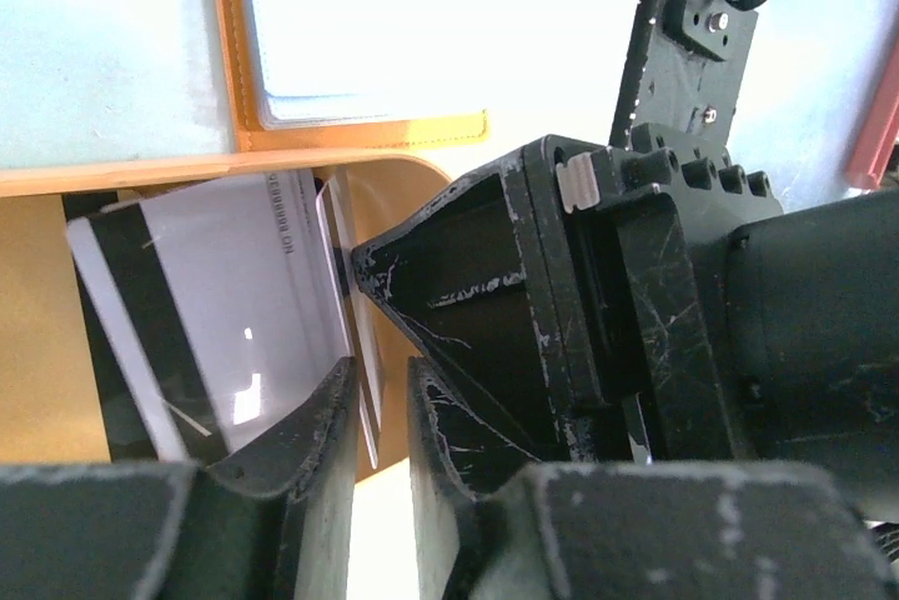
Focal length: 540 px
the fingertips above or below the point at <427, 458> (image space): above
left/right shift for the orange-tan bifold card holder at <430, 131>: right by 1.8 cm
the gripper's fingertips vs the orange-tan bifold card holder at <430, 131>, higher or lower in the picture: lower
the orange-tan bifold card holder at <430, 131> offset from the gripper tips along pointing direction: 9.3 cm
